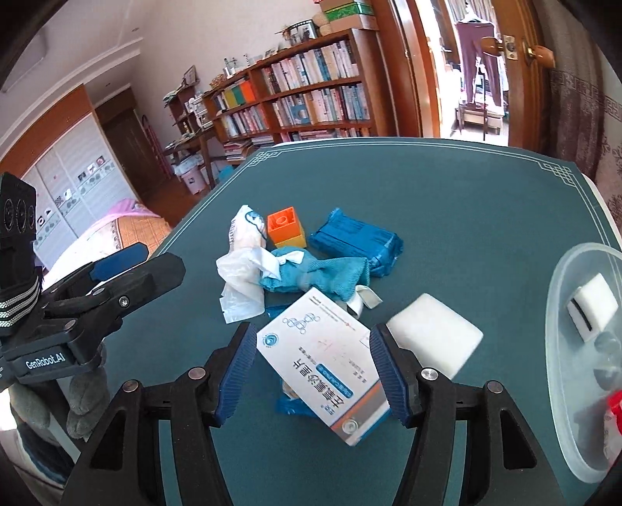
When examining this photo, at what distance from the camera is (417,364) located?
8.1 cm

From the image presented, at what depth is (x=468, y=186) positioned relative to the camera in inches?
10.28

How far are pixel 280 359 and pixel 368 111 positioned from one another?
1.208m

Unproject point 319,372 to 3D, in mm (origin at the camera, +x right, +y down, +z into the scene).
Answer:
(4, 67, 136)

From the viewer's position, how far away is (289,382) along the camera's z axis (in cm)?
13.5

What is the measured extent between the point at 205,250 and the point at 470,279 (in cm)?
34.8

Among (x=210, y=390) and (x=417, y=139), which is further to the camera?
(x=417, y=139)

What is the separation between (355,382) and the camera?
0.418ft

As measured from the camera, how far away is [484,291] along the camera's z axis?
16.8 centimetres

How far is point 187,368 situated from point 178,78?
324.8 centimetres

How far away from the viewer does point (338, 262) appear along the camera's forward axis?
0.619 ft

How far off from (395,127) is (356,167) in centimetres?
104.8

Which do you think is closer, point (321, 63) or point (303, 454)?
point (303, 454)

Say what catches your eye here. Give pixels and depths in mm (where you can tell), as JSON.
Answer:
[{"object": "red packet", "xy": [617, 413]}, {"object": "small white block", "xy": [593, 305]}, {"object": "white sponge block", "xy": [431, 343], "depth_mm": 129}, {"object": "clear plastic bowl", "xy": [551, 351]}, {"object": "green table mat", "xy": [467, 201], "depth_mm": 244}, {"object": "teal cloth", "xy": [315, 273], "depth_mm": 200}]

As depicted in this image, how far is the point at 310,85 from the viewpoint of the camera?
3.539 ft

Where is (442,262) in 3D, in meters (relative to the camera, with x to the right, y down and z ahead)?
(0.124, -0.001, 0.204)

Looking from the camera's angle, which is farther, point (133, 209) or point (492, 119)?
point (492, 119)

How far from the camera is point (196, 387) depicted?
0.066 m
